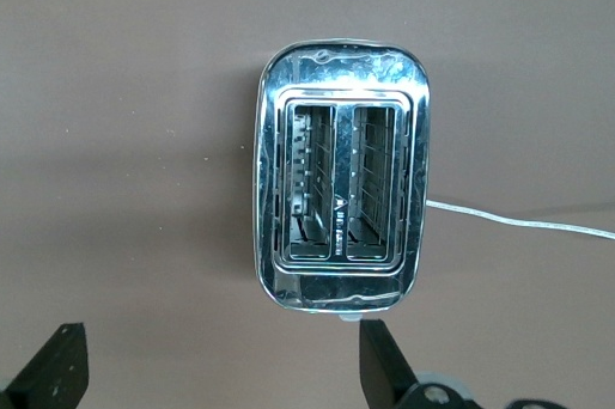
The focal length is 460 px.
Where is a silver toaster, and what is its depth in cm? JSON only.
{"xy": [341, 189], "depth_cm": 41.4}
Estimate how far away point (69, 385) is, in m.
0.138
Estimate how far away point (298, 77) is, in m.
0.398
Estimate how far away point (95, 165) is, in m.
0.594
